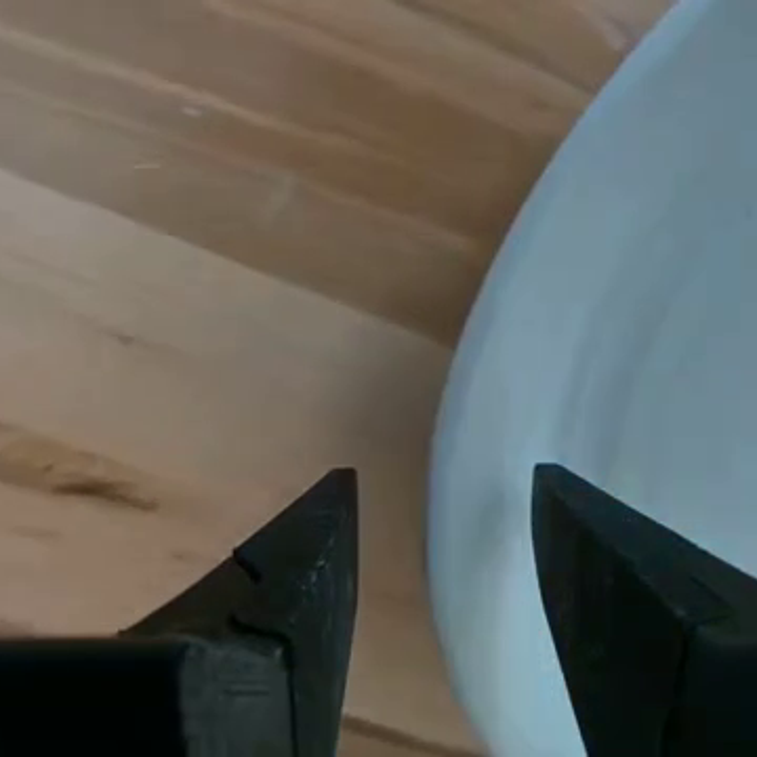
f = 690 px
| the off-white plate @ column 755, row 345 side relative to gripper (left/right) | Right |
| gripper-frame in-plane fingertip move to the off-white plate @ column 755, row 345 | Right 0.052 m; up 0.021 m |
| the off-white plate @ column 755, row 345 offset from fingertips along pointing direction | 0.014 m |
